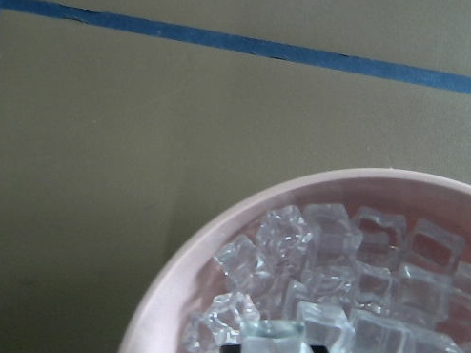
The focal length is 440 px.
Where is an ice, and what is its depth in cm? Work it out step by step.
Position in the image: (435, 249)
Opposite edges: (424, 268), (441, 228)
Size in the image = √((441 - 424)² + (268 - 228)²) = 43 px
Real size ≈ 2.0 cm
Distance from the camera = focal length · real size / size in the image = 440 · 2.0 / 43 = 20.5 cm
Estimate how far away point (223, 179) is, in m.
0.269
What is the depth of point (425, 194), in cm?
17.8
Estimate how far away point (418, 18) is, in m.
0.267
